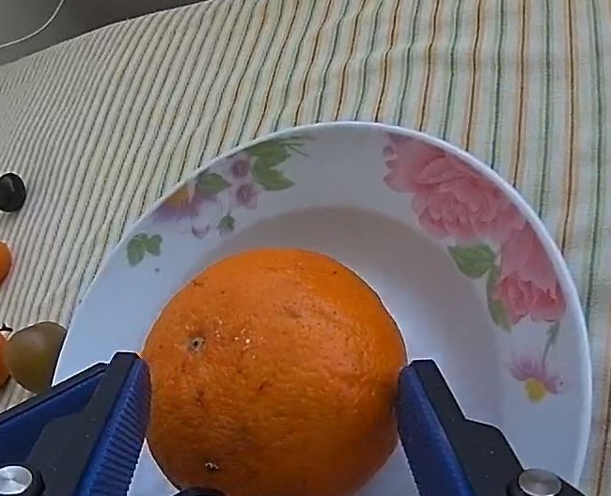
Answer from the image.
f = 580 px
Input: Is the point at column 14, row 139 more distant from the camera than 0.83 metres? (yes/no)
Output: no
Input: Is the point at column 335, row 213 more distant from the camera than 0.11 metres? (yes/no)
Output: yes
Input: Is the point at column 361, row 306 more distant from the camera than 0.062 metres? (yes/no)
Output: yes
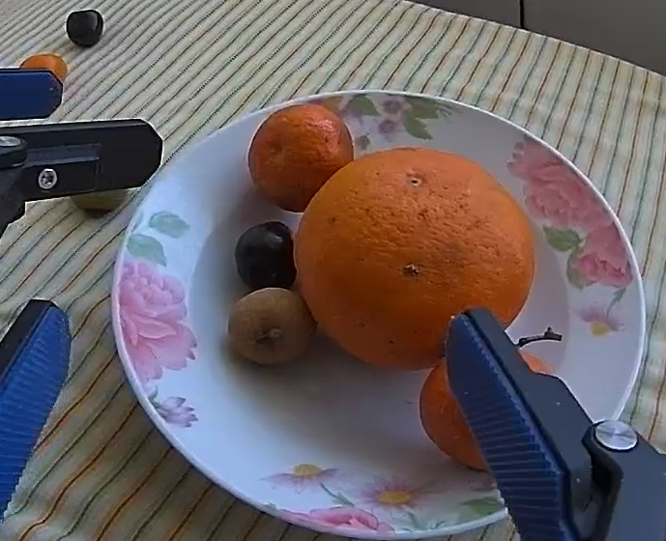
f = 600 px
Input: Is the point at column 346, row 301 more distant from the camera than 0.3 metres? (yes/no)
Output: no
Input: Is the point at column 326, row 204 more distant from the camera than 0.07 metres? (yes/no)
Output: yes
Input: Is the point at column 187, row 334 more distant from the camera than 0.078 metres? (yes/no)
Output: yes
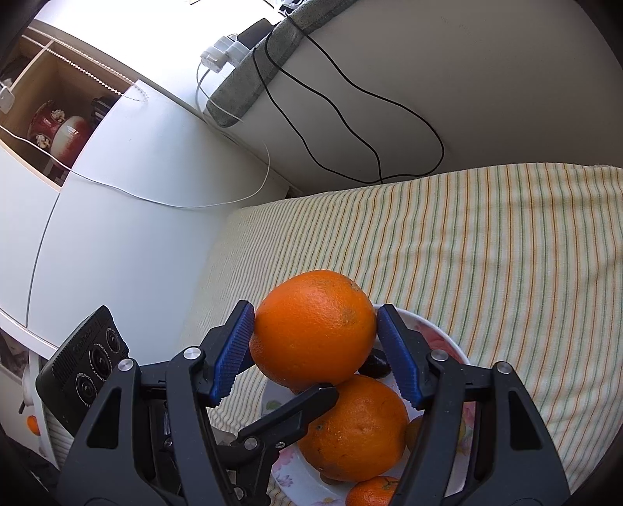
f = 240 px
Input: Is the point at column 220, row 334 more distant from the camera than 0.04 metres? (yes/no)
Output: yes
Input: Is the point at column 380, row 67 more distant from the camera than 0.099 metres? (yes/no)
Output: yes
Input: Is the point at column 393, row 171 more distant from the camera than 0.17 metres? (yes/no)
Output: yes
